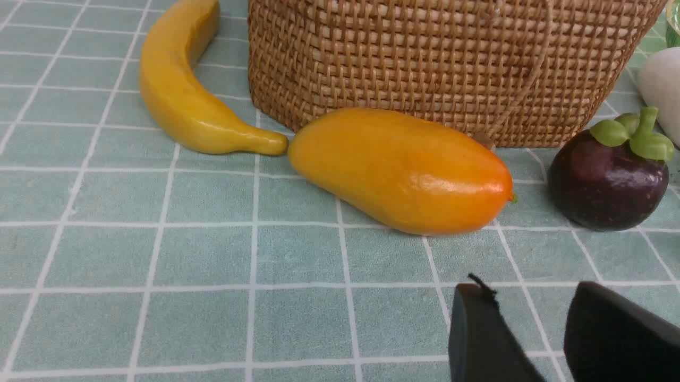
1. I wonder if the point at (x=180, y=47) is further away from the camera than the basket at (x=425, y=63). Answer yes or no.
yes
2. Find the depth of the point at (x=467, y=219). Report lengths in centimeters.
24.2 centimeters
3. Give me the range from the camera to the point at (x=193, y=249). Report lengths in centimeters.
24.8 centimeters
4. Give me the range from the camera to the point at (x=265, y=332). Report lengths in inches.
8.7 inches
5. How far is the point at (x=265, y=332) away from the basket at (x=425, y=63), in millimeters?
167 millimeters
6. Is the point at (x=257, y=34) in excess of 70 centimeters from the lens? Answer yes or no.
no
